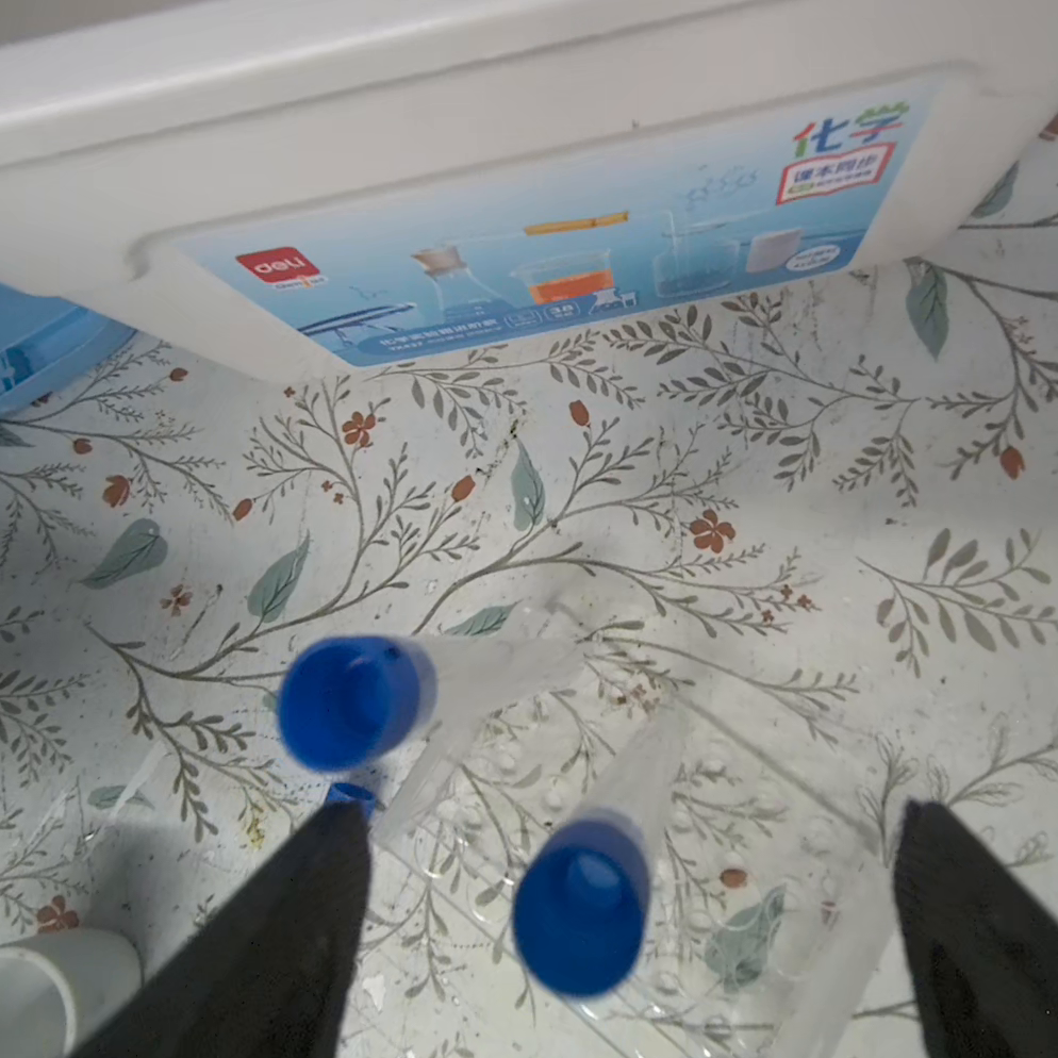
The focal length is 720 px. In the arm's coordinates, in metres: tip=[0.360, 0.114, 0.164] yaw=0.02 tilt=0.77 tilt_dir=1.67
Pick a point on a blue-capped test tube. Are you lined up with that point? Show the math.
Blue-capped test tube: pixel (580, 902)
Where the gripper would land if lowered vertically: (627, 843)
Error right in the picture ≈ -0.004 m
Error up in the picture ≈ -0.004 m
Picture right, in the arm's axes = (cos(yaw), sin(yaw)) = (cos(0.02), sin(0.02)) = (1.000, 0.020)
Picture up, in the arm's axes = (-sin(yaw), cos(yaw)) = (-0.020, 1.000)
Move = error right × picture right + error up × picture up = -0.004 × (1.000, 0.020) + (-0.004) × (-0.020, 1.000) = (-0.004, -0.004) m
Goal = tip + move = (0.360, 0.114) + (-0.004, -0.004) = (0.356, 0.110) m
Length of the move = √((-0.004)² + (-0.004)²) = 0.006 m
Lined up (within 0.02 m)? 0.006 < 0.02, so yes
